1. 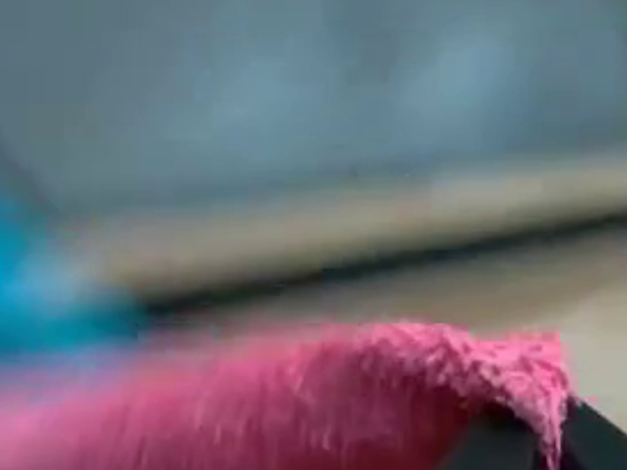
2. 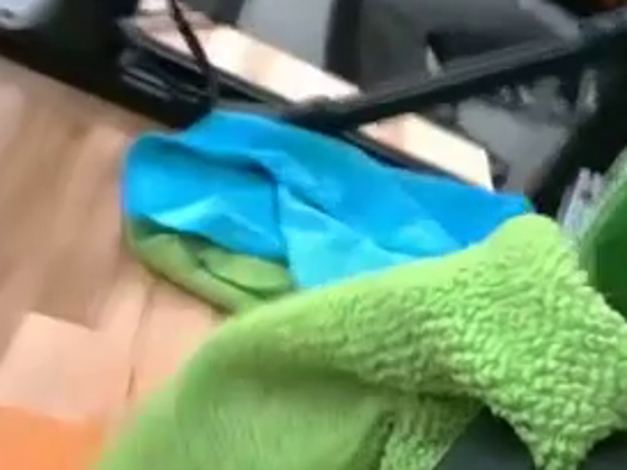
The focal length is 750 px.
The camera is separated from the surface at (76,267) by 0.44 m.
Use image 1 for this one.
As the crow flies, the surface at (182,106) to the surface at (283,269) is 1.10 m.
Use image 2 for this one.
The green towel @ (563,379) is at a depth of 0.08 m.
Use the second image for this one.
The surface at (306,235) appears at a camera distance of 0.51 m.
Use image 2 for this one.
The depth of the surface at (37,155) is 0.50 m.
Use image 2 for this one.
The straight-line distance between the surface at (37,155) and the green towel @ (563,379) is 0.46 m.
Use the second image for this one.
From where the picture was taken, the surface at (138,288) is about 0.45 m away.
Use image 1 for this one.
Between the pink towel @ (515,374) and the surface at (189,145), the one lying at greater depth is the surface at (189,145).
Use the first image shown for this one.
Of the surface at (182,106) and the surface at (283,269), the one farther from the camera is the surface at (182,106).
